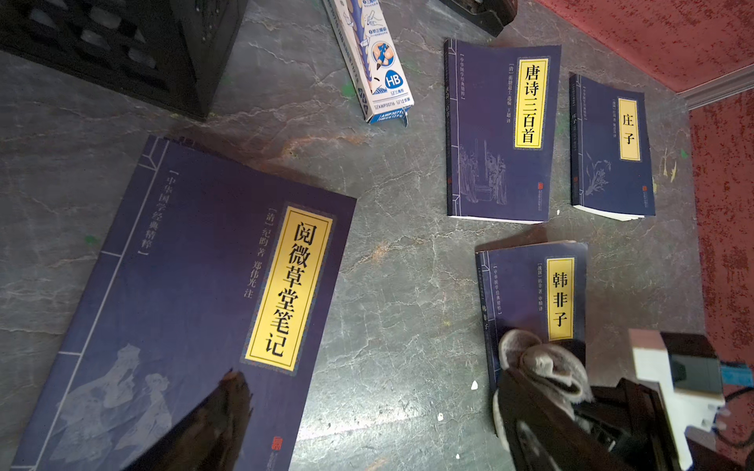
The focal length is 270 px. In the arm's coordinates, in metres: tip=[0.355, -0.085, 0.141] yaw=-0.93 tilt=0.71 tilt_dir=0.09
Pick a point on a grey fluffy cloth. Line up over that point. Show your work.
Grey fluffy cloth: at (556, 371)
Spot straight below the gripper: (322, 334)
Gap right in the picture ≈ 0.227 m
Gap up in the picture ≈ -0.054 m
Picture right, in the arm's axes = (cos(yaw), sin(yaw)) = (cos(-0.93), sin(-0.93)) = (0.598, -0.802)
Picture up, in the arm's axes = (-sin(yaw), cos(yaw)) = (0.802, 0.598)
Move = gap right × picture right + gap up × picture up = 0.227 × (0.598, -0.802) + (-0.054) × (0.802, 0.598) = (0.092, -0.214) m
New position = tip + move = (0.355, -0.085) + (0.092, -0.214) = (0.447, -0.299) m
Distance to move = √(0.092² + (-0.214)²) = 0.233 m
Already lined up (within 0.02 m)? 0.233 ≥ 0.02, so no
